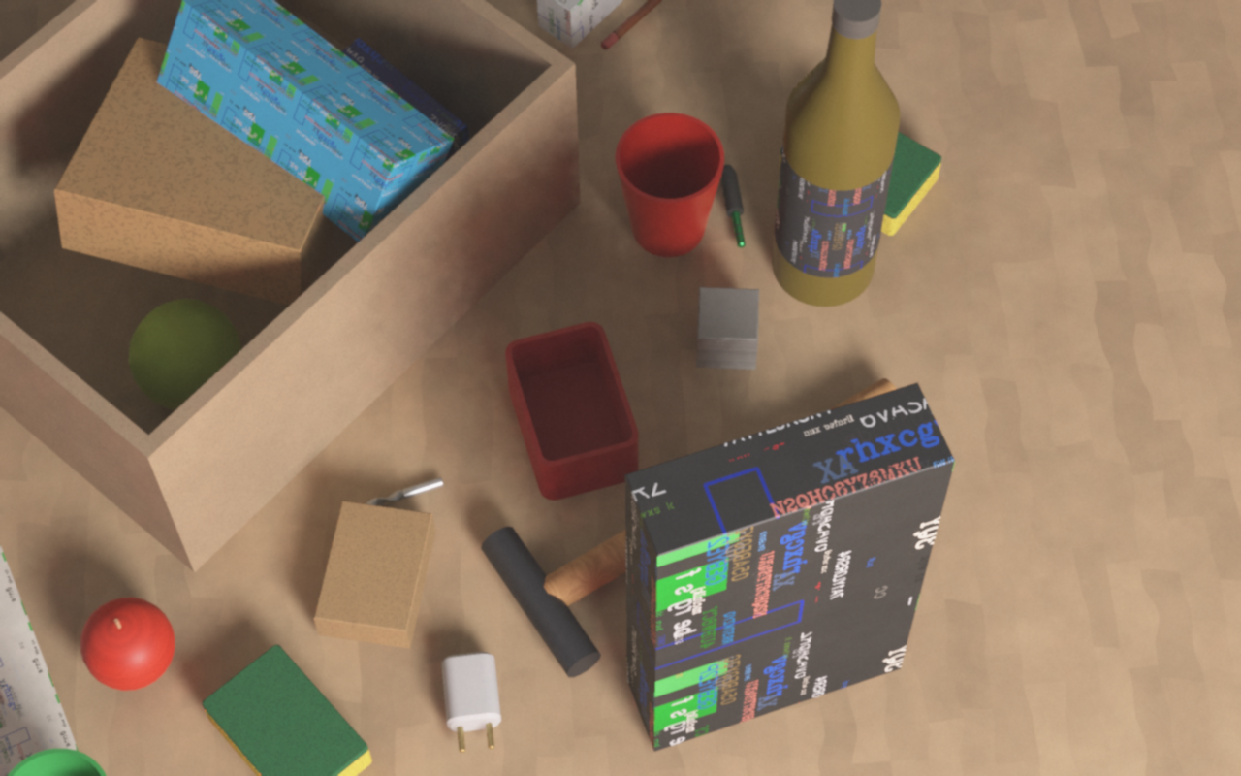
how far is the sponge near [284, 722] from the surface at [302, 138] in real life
0.39 m

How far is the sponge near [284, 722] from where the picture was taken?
1.48 m

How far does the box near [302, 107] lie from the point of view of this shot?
1.51 m

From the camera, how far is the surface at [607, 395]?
1.62 m

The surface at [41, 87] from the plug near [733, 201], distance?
0.50 m

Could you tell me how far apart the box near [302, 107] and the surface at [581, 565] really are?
0.36 m

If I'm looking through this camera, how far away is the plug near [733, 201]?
1.69 m

